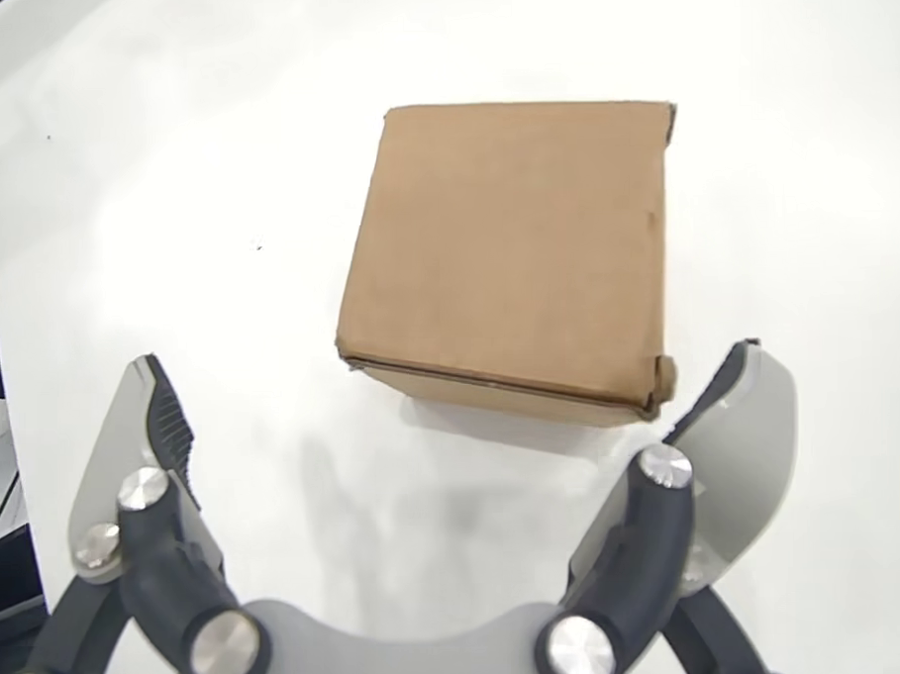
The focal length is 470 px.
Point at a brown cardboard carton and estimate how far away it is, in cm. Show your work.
Pixel: (507, 274)
Opposite edges: (351, 263), (662, 263)
Apparent size = 662 - 351 = 311 px
Physical size: about 8.2 cm
Depth = focal length * physical size / apparent size = 470 * 8.2 / 311 = 12.4 cm
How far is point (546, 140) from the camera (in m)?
0.13
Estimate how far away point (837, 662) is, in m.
0.14
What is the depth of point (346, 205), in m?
0.24
